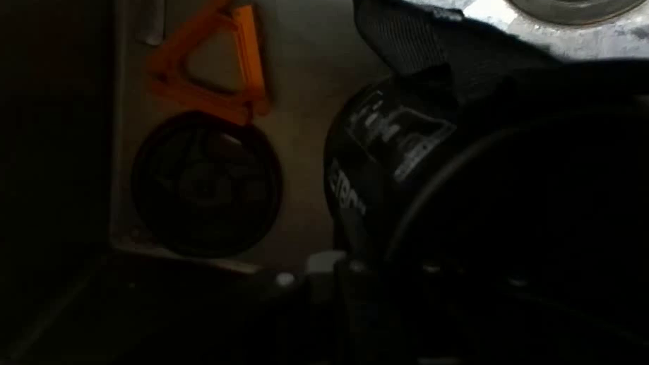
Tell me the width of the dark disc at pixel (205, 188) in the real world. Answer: around 10.8 centimetres
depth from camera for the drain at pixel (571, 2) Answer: around 30.8 centimetres
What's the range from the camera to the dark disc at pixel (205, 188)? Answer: around 36.5 centimetres
